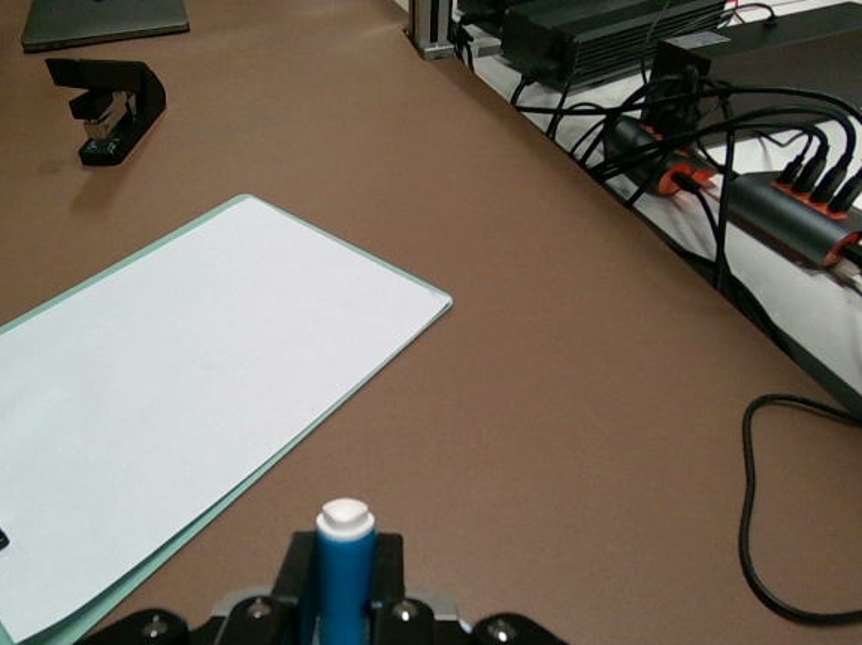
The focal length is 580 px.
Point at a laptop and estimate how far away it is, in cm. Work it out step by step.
Location: (60, 23)
Edges: (26, 26), (188, 26)
Span in pixels = 188 - 26 = 162 px
Physical span ~ 22.2 cm
Depth = focal length * physical span / span in pixels = 580 * 22.2 / 162 = 79.5 cm
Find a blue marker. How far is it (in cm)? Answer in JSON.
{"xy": [345, 521], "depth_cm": 14.5}
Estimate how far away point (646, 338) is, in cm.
36.7
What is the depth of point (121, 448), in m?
0.31
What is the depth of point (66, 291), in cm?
41.0
